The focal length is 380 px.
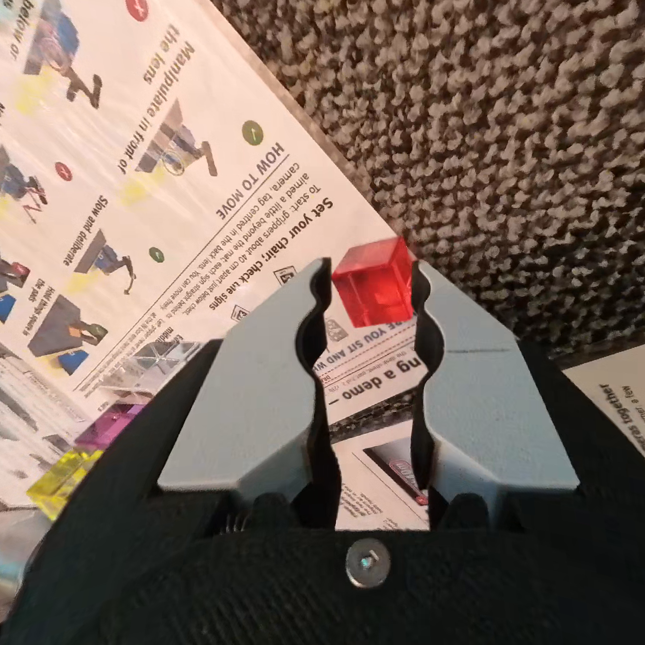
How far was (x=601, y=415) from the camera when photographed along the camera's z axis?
0.070 meters

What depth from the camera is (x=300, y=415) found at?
78mm

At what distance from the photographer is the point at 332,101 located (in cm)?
12.7

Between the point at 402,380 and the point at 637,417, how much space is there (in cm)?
10.5

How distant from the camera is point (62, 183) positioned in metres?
0.193

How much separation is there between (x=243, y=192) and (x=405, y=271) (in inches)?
2.97

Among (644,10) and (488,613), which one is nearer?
(488,613)

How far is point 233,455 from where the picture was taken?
7.2cm

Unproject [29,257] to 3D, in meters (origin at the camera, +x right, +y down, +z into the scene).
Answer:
(-0.162, -0.038, 0.237)

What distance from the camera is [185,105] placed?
147 millimetres

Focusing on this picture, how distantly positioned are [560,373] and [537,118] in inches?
3.16

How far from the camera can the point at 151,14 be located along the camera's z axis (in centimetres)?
13.2

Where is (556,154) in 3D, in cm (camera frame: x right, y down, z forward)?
(7.5, -5.4, 11.0)

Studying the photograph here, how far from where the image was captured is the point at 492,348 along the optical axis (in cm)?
8.8

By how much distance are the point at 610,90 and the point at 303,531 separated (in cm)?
13.4

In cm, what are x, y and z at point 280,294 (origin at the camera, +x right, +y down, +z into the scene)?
(-1.2, -0.8, 11.5)

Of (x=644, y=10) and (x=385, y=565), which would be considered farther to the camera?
(x=644, y=10)

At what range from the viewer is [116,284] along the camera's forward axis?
0.225 meters

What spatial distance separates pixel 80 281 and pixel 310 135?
0.167m

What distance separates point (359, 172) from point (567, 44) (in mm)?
73
